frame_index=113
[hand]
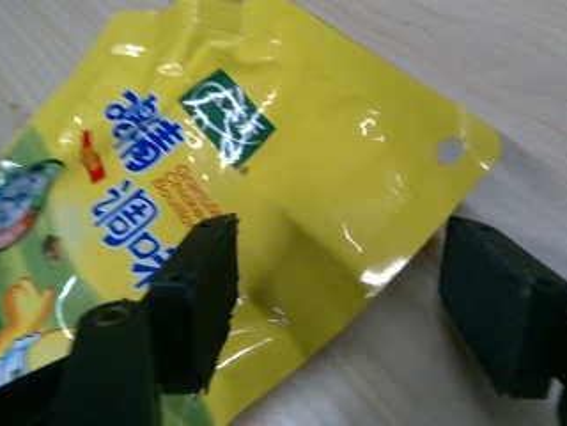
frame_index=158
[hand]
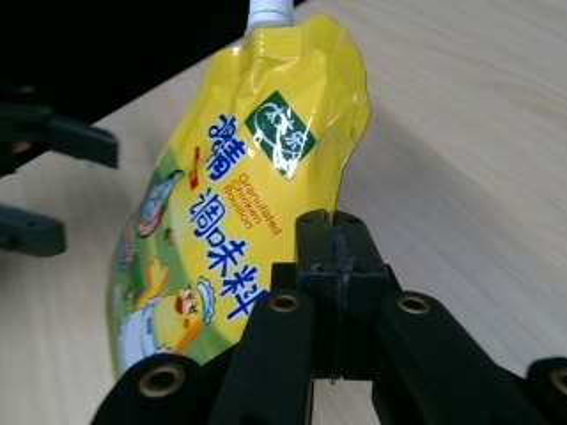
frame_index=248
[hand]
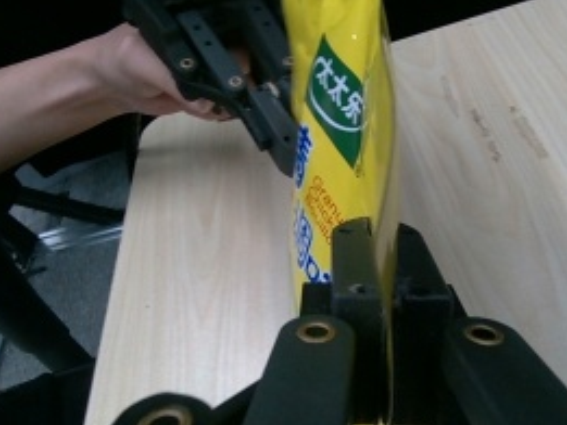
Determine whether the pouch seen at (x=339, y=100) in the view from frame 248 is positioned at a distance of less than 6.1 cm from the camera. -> No
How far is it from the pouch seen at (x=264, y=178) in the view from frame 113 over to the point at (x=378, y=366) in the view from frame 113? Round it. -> About 7 cm apart.
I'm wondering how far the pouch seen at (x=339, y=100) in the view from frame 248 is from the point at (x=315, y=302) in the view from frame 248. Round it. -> 5 cm or so.
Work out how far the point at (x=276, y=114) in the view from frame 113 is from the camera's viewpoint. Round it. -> 12 cm or so.
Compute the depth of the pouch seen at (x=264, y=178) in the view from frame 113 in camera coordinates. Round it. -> Maybe 12 cm.
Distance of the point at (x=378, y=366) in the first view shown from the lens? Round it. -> Roughly 11 cm from the viewpoint.
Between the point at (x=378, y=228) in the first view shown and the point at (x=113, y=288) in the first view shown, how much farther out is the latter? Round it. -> It's 3 cm farther away.
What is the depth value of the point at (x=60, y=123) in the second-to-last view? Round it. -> Approximately 23 cm.
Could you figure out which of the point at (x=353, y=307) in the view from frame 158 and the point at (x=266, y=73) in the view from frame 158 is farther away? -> The point at (x=266, y=73) in the view from frame 158 is the more distant one.
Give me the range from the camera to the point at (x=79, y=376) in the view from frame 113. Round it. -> It's 5 cm away.
